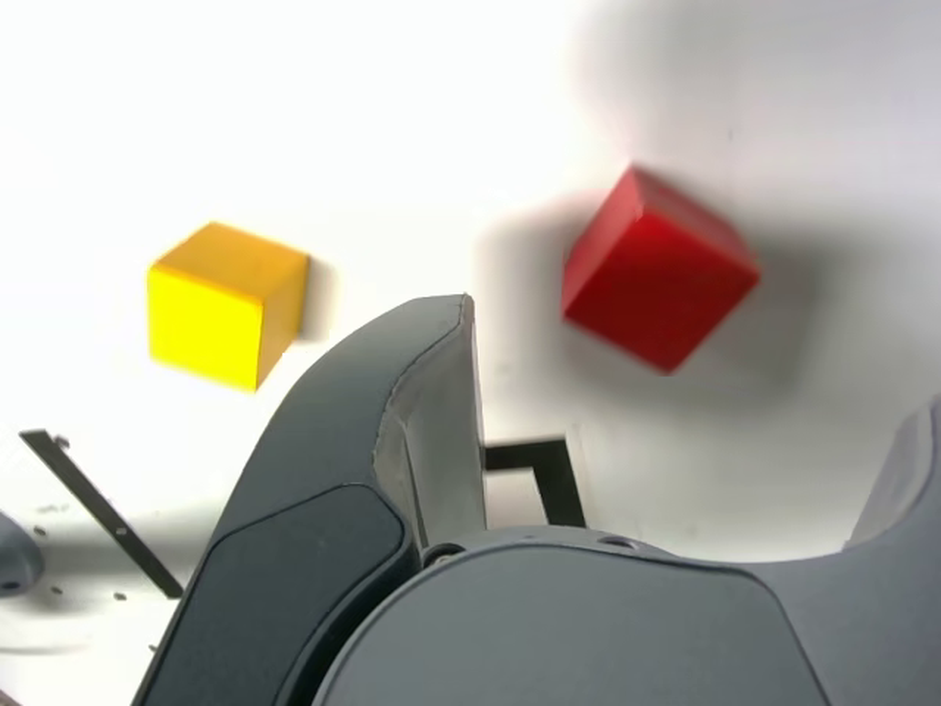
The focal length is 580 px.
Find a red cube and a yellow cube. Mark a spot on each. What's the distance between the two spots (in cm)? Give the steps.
Red cube: pixel (657, 268), depth ≈ 15.7 cm
Yellow cube: pixel (225, 300), depth ≈ 18.5 cm
Offset in the image plane ≈ 13.0 cm
Depth offset = 18.5 - 15.7 = 2.8 cm
Straight-line distance = sqrt(offset in the image plane^2 + depth offset^2) = sqrt(13.0^2 + 2.8^2) = 13.3 cm
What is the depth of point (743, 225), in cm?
18.5
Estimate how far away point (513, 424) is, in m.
0.25
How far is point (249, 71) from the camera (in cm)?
18.2
